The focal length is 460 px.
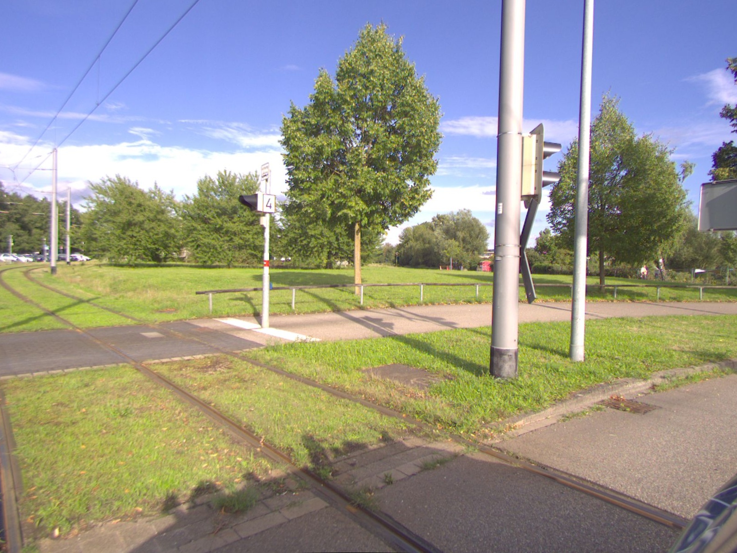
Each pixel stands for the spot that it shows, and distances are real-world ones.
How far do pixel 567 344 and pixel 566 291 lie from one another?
14.1 metres

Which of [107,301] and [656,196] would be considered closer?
[107,301]

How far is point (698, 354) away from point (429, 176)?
12.4 m

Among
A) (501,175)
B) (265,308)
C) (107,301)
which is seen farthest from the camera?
(107,301)

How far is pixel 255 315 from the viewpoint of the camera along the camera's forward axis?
1212cm

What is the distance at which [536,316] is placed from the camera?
12829mm

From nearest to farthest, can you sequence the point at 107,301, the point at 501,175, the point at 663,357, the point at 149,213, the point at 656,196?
the point at 501,175 → the point at 663,357 → the point at 107,301 → the point at 656,196 → the point at 149,213

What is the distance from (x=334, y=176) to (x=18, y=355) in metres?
11.5

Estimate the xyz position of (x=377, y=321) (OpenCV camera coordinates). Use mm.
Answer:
(207, 1050, 11065)

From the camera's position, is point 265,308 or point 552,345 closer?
point 552,345

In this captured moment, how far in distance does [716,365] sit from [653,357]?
91 centimetres

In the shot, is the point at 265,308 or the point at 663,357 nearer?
the point at 663,357

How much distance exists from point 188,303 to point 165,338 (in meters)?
6.05

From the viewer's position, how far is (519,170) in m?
5.71

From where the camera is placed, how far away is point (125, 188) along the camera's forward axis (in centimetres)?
4213

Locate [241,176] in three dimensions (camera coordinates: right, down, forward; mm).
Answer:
(-12784, -9617, 45448)

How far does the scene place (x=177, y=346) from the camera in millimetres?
7873

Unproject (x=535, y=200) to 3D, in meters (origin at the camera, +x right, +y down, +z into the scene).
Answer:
(2.20, -0.97, 6.10)

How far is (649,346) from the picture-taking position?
26.0 feet

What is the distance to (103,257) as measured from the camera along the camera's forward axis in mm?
41413

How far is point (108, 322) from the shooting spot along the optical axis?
10482 millimetres

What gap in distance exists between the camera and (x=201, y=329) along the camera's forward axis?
9743mm

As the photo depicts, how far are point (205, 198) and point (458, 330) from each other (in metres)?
37.0
